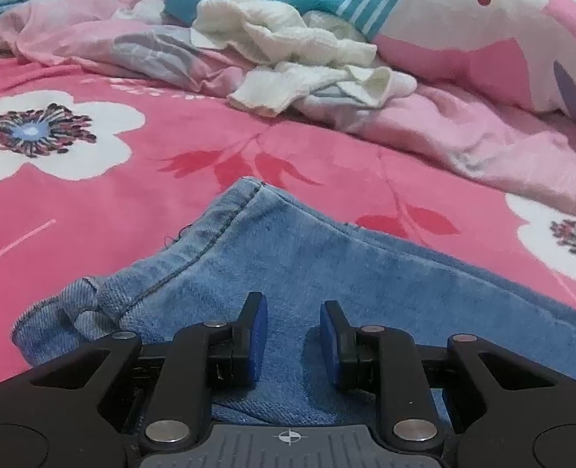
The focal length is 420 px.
Determine whether pixel (x=522, y=41) is positioned at a distance of less than 100 centimeters from the camera. Write 1 for yes and 0 for no.
1
Determine whether pixel (x=105, y=318) is positioned at a distance of less than 23 centimeters from the camera. Write 1 for yes and 0 for no.
1
Determine whether pixel (x=150, y=208) is positioned at a distance of less than 47 centimeters from the camera. Write 1 for yes and 0 for no.
1
Determine whether pixel (x=367, y=149) is positioned at a distance of less than 85 centimeters from the camera. Write 1 for yes and 0 for no.
1
Determine whether pixel (x=171, y=14) is positioned at a distance of less than 140 centimeters from the camera. Write 1 for yes and 0 for no.
1
Determine whether pixel (x=81, y=146) is positioned at a distance of less than 13 centimeters from the camera. Write 1 for yes and 0 for no.
0
